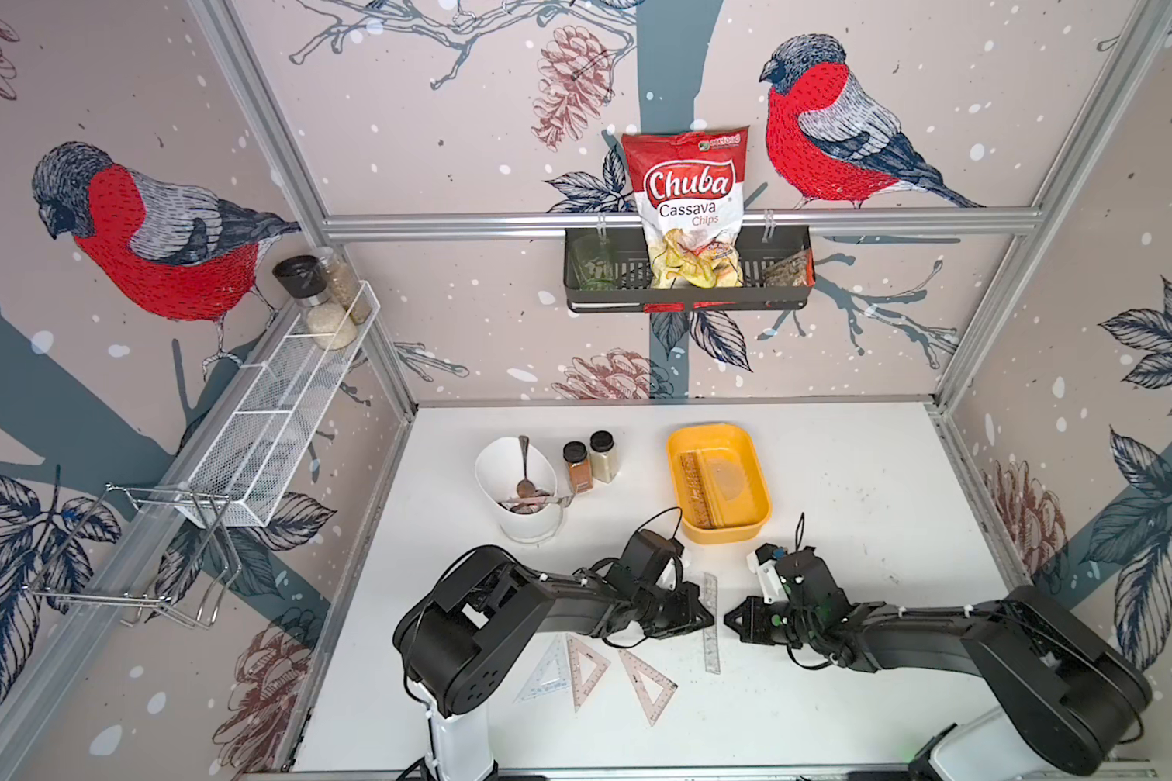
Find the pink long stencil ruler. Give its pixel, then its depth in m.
(695, 475), 1.094 m
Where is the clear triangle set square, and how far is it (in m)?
(537, 688), 0.850 m
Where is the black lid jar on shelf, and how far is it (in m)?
(304, 277), 0.785 m
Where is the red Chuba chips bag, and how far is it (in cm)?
(689, 203), 83.2 cm
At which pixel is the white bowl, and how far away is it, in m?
(536, 519), 0.940 m
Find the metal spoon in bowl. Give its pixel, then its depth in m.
(526, 488), 1.025 m
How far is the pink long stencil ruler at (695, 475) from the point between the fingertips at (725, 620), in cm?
29.4
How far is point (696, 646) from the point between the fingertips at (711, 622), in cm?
4.5
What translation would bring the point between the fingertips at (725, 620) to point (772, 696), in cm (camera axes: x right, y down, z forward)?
6.2, 9.5, -6.2
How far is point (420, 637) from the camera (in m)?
0.498
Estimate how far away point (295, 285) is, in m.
0.797
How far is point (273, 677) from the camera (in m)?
0.841
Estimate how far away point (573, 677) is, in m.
0.859
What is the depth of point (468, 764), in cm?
60.9
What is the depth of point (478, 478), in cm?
90.5
